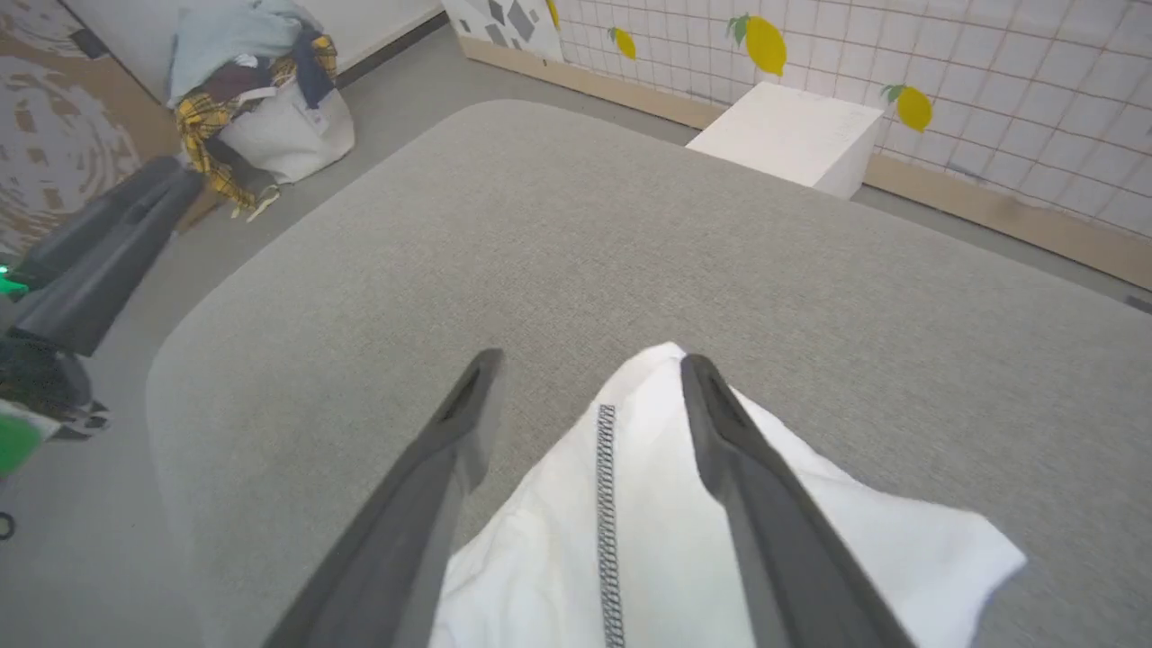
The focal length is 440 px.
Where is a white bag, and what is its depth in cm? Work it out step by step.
Location: (290, 138)
Endpoints: (251, 164), (342, 100)
Size in pixels = √((342 - 251)² + (164 - 100)²) = 111 px
Physical size ≈ 33.1 cm
Depth = focal length × physical size / size in pixels = 440 × 33.1 / 111 = 131.2 cm
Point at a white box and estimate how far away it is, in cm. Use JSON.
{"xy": [794, 133], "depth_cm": 69.2}
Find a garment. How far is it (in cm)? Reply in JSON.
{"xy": [205, 113], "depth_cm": 106.5}
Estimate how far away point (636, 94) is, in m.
1.06
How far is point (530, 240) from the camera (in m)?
0.34
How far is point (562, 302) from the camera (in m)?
0.29
